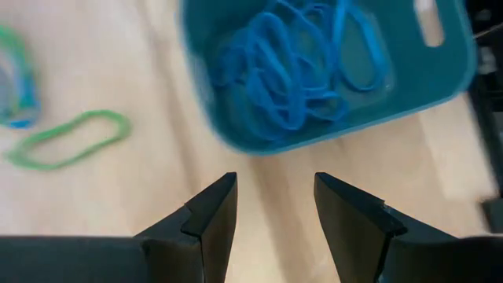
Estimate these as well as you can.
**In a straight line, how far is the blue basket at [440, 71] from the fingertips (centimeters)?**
Looks like 13.2 centimeters.

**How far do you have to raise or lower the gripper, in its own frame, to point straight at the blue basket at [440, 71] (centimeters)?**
It's 4.4 centimeters up.

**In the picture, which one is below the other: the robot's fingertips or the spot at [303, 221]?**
The spot at [303, 221] appears below the robot's fingertips in the picture.

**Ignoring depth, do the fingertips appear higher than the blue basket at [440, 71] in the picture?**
No.

